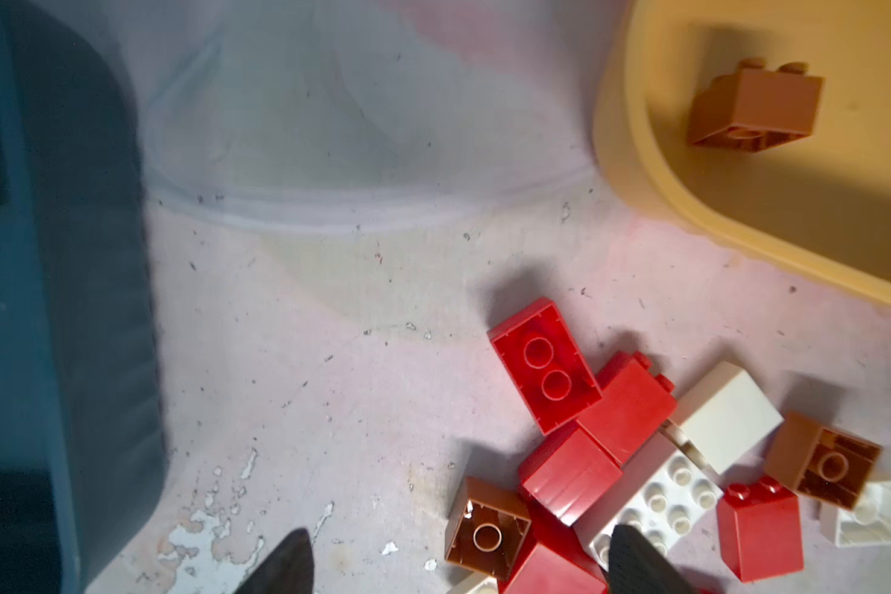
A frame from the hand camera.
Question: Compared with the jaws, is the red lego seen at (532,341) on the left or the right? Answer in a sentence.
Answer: For alignment with the red lego seen at (532,341), the direction of travel is right.

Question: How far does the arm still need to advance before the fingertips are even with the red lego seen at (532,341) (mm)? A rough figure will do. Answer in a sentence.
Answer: Depth-wise, along the approach, the red lego seen at (532,341) lies in front of the fingers by 93 mm.

